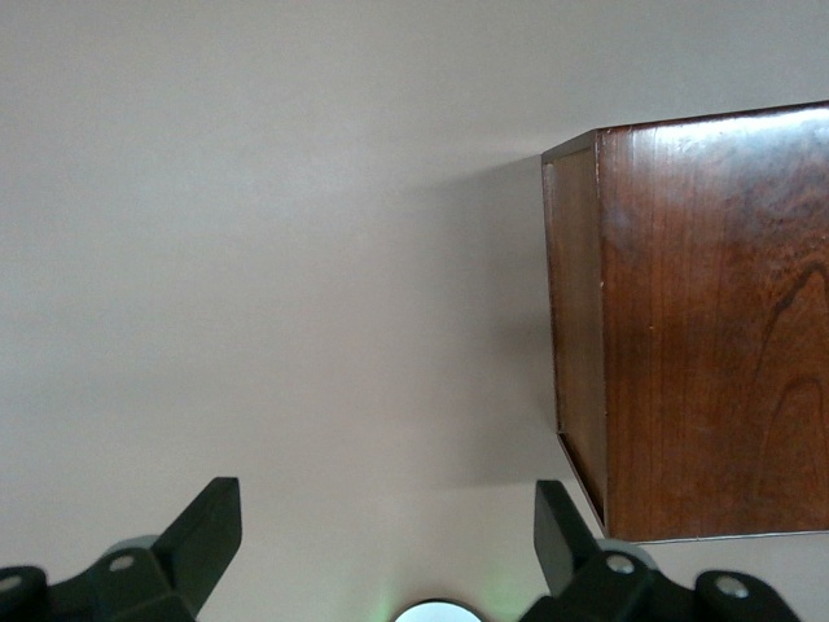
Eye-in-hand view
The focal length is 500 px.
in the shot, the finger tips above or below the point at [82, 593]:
above
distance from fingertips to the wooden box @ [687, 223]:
12.5 in
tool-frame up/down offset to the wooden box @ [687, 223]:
up: 4.4 in
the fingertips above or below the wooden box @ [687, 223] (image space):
below
